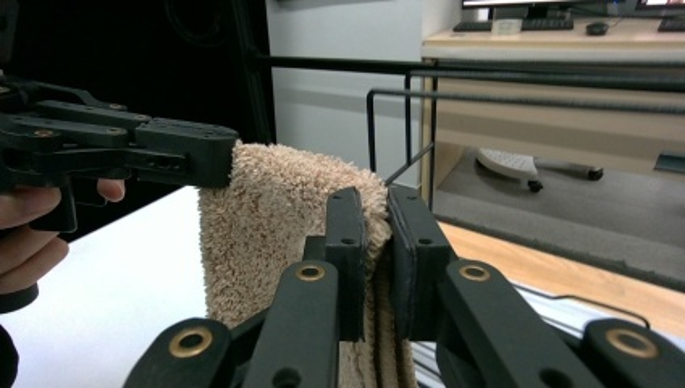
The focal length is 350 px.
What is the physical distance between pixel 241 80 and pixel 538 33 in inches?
48.04

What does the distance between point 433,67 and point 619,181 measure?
52.34 inches

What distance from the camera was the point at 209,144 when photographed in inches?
5.81

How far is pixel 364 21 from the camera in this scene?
145.4cm

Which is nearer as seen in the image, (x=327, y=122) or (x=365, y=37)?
(x=365, y=37)

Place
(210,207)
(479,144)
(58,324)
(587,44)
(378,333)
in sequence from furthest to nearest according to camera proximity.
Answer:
(479,144)
(587,44)
(58,324)
(210,207)
(378,333)

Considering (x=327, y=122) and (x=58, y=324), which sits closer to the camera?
(x=58, y=324)

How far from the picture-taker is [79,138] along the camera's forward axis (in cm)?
13.5

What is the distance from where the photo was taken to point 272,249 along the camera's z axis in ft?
0.455

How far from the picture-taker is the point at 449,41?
131.8 cm

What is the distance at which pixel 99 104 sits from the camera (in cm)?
17.6

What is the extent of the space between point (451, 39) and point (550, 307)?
119.1cm

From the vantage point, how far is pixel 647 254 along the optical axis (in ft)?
4.231

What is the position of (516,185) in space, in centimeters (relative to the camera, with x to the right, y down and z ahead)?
(89.1, -4.3, 178.8)

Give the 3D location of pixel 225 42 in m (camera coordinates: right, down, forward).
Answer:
(-0.528, -0.683, 1.584)

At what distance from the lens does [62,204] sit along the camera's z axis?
0.491 ft

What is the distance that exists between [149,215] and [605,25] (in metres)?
1.447
